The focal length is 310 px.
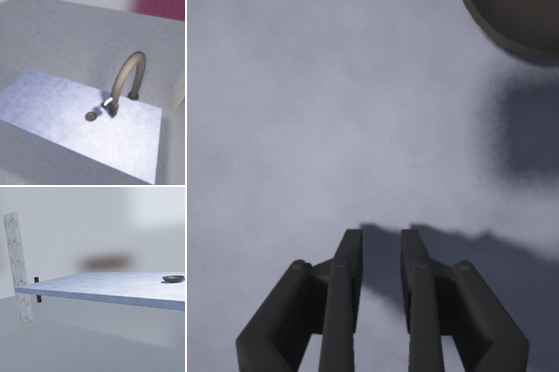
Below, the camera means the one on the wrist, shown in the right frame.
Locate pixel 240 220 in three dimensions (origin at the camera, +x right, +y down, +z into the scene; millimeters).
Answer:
(-72, 19, 171)

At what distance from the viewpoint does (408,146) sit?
155 millimetres

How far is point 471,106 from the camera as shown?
14.9 cm

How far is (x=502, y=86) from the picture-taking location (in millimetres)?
146

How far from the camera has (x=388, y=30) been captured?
0.144 meters

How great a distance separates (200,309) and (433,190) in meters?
0.151

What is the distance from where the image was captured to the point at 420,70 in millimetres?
147

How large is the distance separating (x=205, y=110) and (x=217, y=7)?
4.9cm

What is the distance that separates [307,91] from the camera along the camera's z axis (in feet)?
0.502

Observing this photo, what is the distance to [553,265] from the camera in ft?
0.534

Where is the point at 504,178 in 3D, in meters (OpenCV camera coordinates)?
(0.066, -0.004, 0.155)

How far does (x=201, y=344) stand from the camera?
19.0 cm

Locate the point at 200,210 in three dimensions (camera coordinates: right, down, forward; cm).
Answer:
(-9.3, 1.3, 17.1)

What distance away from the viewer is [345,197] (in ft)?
0.536
